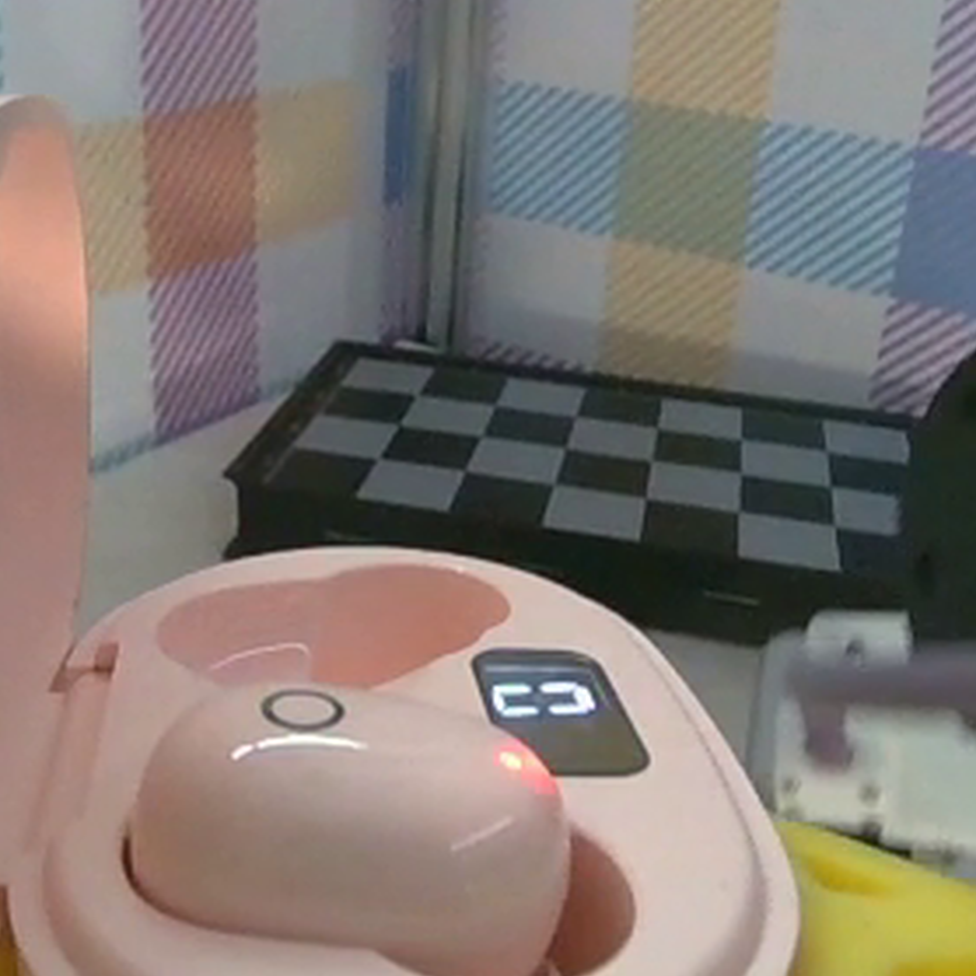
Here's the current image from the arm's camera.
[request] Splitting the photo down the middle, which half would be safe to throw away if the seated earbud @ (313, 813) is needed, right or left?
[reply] Right
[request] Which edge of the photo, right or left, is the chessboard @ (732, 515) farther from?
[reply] Left
